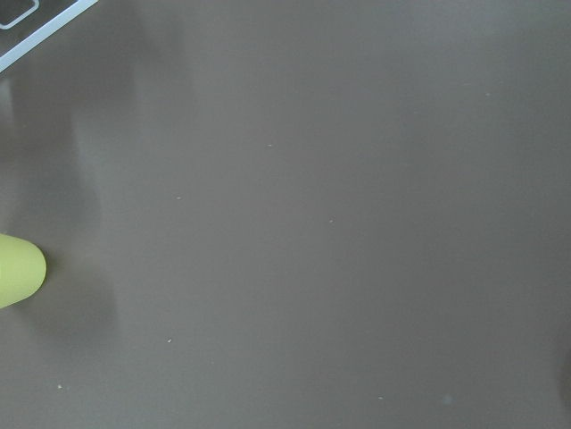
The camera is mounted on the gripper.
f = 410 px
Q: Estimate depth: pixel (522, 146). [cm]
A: approx. 40 centimeters
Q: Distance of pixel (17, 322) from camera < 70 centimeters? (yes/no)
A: yes
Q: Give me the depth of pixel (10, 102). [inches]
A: approx. 16 inches
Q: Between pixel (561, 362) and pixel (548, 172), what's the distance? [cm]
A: approx. 18 centimeters
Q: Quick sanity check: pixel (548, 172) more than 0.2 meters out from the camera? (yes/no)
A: yes
